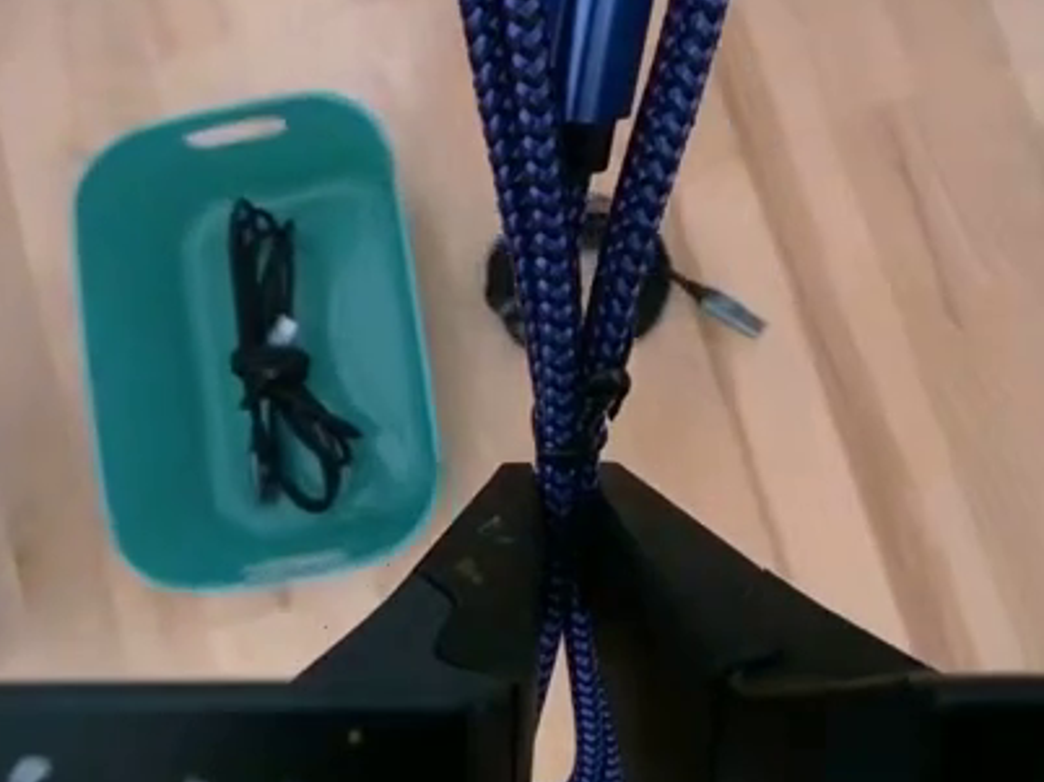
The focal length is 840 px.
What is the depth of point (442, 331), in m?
0.44
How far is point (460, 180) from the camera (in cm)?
44.5
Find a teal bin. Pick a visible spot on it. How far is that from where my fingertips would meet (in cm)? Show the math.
Where the fingertips would meet: pixel (578, 504), depth ≈ 11.0 cm
Teal bin: pixel (289, 151), depth ≈ 41.2 cm
Ahead = object depth - fingertip depth = 41.2 - 11.0 = 30.2 cm
Right of the fingertips ≈ -11.4 cm
Down from the fingertips ≈ -12.0 cm
Straight-line distance = sqrt(ahead^2 + right^2 + down^2) = sqrt(30.2^2 + (-11.4)^2 + (-12.0)^2) = 34.4 cm
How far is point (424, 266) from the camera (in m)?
0.44
